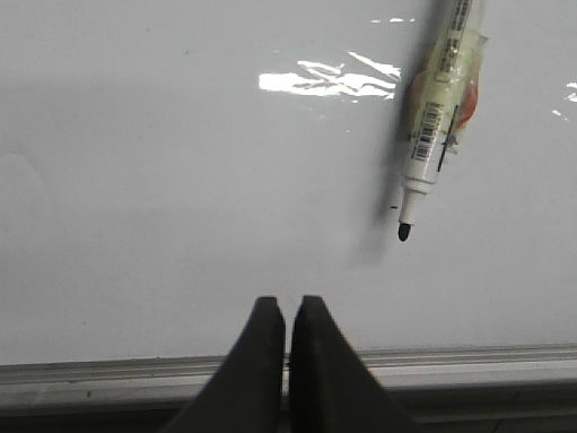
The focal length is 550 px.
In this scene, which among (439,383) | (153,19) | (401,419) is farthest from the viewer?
(439,383)

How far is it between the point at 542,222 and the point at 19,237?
23.0 cm

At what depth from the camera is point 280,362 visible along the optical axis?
0.289 ft

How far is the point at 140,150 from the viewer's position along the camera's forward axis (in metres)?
0.231

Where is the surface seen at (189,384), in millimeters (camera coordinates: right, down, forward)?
(-44, 74, 252)

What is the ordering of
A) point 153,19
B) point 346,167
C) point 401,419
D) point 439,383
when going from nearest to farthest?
point 401,419 < point 153,19 < point 346,167 < point 439,383

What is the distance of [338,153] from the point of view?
241 millimetres

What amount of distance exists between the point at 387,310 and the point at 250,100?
0.114m

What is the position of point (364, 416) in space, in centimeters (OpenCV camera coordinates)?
(1.0, 2.6, 7.5)

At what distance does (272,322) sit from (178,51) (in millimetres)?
157

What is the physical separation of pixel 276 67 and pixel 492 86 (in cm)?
9.6

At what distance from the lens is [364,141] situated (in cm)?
24.1

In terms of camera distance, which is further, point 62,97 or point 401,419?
point 62,97

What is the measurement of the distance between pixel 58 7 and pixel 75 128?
4.7 centimetres

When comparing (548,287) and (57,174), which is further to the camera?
(548,287)

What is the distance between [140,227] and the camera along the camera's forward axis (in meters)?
0.238

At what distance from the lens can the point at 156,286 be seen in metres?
0.244

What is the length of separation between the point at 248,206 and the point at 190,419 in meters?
0.172

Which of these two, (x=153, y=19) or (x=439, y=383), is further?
(x=439, y=383)

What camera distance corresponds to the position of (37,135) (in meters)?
0.225

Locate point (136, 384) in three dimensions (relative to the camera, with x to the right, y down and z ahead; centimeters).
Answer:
(-6.6, 7.3, 24.9)

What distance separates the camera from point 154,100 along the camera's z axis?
0.746 ft

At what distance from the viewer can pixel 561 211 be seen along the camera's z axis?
10.21 inches
